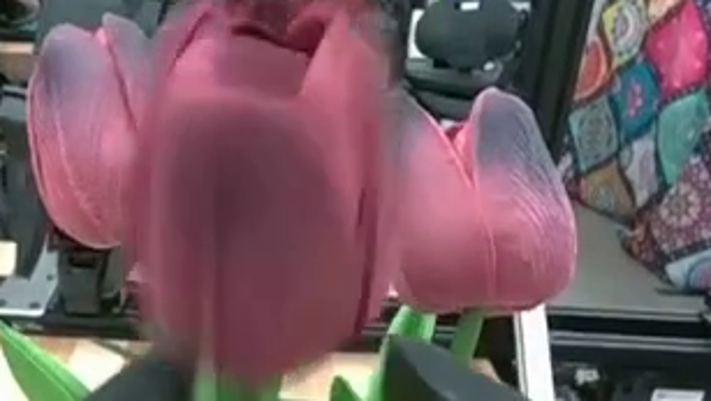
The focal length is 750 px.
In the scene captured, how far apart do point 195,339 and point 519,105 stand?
0.304ft

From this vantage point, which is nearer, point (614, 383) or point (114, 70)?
point (114, 70)

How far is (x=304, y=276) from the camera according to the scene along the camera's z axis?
0.094m

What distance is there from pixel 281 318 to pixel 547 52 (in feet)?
1.775

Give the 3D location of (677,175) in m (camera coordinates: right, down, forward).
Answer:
(1.158, -0.087, 3.007)

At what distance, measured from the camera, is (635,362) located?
0.708 m

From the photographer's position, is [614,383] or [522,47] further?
[614,383]

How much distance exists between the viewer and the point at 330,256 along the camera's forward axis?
9.5cm

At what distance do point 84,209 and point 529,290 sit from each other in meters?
0.086

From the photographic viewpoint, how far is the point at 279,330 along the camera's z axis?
3.75 inches

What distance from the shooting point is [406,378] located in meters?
0.097

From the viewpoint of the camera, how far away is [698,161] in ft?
9.494

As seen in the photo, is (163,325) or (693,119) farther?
(693,119)

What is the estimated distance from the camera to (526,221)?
148 millimetres

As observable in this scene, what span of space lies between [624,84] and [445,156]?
3452mm

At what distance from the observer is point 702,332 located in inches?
29.63

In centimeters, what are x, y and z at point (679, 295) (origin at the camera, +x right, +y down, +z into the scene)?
(113.7, 34.6, 290.4)
